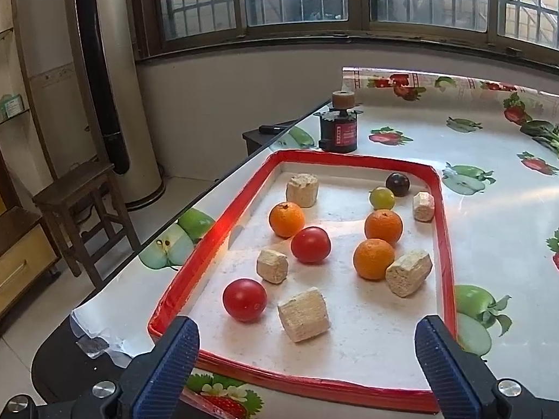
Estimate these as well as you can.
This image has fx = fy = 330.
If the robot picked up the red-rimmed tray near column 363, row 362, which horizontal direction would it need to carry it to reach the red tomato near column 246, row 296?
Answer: Left.
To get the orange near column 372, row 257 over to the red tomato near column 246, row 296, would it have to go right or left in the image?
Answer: Left.
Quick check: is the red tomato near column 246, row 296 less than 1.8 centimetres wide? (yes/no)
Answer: No.
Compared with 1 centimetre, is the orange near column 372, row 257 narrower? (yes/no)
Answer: No.
